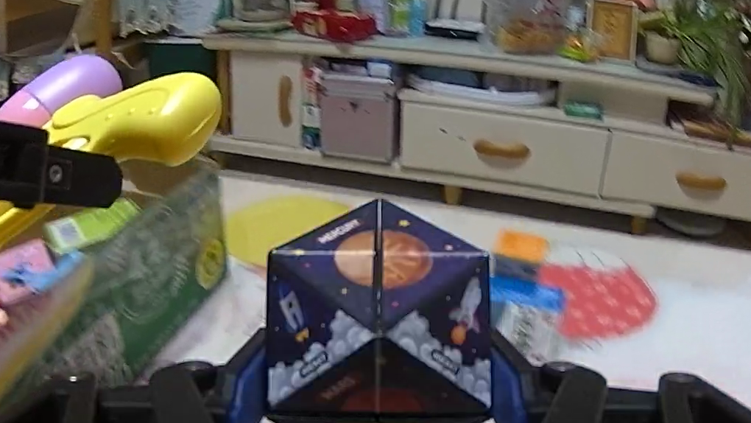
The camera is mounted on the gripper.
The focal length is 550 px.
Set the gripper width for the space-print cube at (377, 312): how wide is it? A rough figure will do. That'd be about 47 millimetres.
